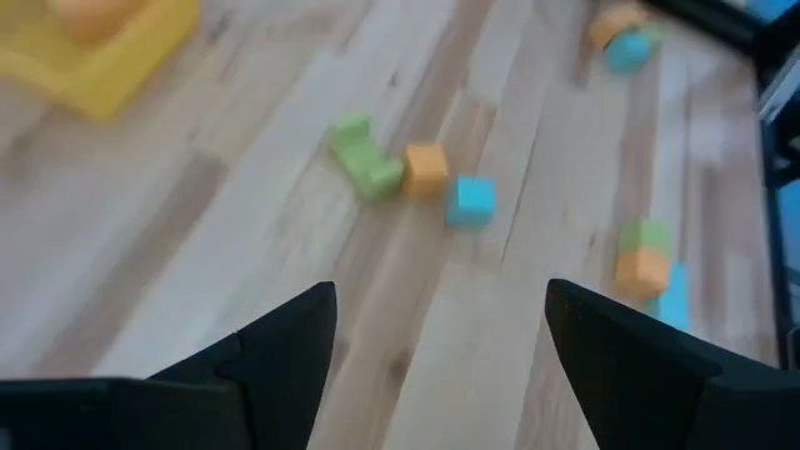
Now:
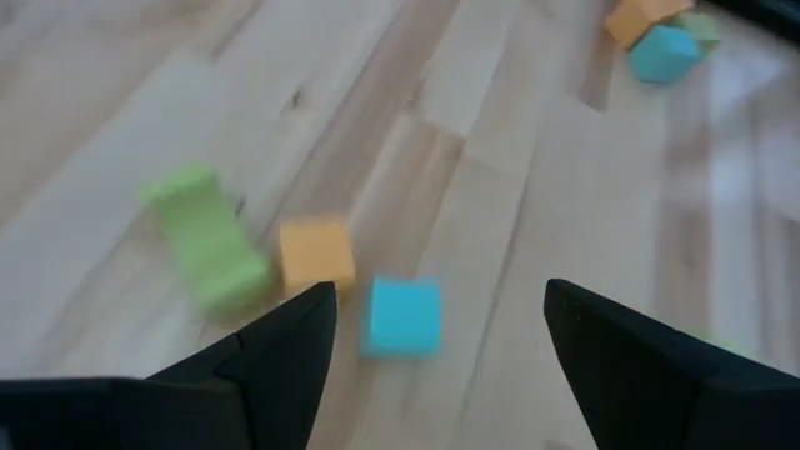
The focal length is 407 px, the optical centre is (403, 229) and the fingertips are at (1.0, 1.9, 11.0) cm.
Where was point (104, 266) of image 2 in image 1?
[305, 172]
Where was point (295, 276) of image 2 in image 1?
[419, 172]
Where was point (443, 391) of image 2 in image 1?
[492, 245]
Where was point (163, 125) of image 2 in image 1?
[321, 91]
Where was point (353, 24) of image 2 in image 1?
[422, 30]
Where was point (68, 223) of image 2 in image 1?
[281, 147]
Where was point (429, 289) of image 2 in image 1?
[487, 181]
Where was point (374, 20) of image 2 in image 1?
[435, 27]
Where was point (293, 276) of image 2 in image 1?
[417, 172]
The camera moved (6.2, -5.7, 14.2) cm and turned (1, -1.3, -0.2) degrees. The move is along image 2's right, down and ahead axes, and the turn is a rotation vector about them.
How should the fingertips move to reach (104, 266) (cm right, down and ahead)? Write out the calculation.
In image 1: (305, 172)
Lens distortion: small
With the camera's turn undone = (305, 172) rotated by (-1, 1.3, 0.2) degrees = (315, 179)
Shift in x = 315 − 104 = 211 px
Pixels from centre = 315 − 403 = -88 px
Depth = (focal length × move right − pixels from centre × move ahead) ÷ shift = (407 × 6.2 − (-88) × 14.2) ÷ 211 = (2523.4 − (-1249.6)) ÷ 211 = 3773 ÷ 211 = 17.9 cm
Right of the camera ≈ -13.4 cm
Down from the camera ≈ 1.7 cm
From the fingertips = (right, down, depth) − fingertips = (-13.4, 1.7, 17.9) − (1.0, 1.9, 11.0) = (-14.4, -0.2, 6.9) cm
Would closing now pinch that exact spot? no
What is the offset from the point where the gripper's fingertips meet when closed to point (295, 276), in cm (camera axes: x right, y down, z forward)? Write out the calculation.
In image 1: (419, 172)
Lens distortion: small
With the camera's turn undone = (419, 172) rotated by (-1, 1.3, 0.2) degrees = (428, 179)
Shift in x = 428 − 295 = 133 px
Pixels from centre = 428 − 403 = 25 px
Depth = (focal length × move right − pixels from centre × move ahead) ÷ shift = (407 × 6.2 − 25 × 14.2) ÷ 133 = (2523.4 − 355) ÷ 133 = 2168.4 ÷ 133 = 16.3 cm
Right of the camera = (x − centre x) × depth ÷ focal length = (295 − 403) × 16.3 ÷ 407 = -4.3 cm
Down from the camera = (y − centre y) × depth ÷ focal length = (276 − 229) × 16.3 ÷ 407 = 1.9 cm
From the fingertips = (right, down, depth) − fingertips = (-4.3, 1.9, 16.3) − (1.0, 1.9, 11.0) = (-5.3, 0.0, 5.3) cm
Would closing now pinch that exact spot? no
